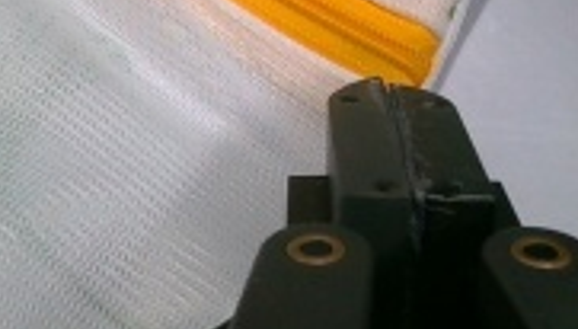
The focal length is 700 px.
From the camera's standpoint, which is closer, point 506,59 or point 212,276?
point 212,276

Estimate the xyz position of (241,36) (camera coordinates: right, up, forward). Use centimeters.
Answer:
(-0.8, 2.1, 11.5)

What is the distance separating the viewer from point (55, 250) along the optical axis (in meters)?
0.094

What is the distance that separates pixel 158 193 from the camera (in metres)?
0.102

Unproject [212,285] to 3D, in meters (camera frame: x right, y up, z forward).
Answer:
(-0.011, -0.017, 0.098)

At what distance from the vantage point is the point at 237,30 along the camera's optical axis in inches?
4.56

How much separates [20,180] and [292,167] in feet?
0.129

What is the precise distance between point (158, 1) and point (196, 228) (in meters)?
0.039

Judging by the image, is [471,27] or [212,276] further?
[471,27]

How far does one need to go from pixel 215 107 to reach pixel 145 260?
2.7 cm

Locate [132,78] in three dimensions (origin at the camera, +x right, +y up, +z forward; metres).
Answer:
(-0.024, 0.013, 0.108)

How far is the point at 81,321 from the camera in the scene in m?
0.091

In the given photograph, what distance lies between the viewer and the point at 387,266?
76 mm

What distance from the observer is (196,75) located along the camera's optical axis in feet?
0.364

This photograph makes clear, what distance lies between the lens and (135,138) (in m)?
0.104

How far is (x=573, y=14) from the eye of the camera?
0.142m

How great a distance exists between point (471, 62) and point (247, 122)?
0.153 feet

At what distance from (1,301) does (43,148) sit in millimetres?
22

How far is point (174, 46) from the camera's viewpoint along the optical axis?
0.112m
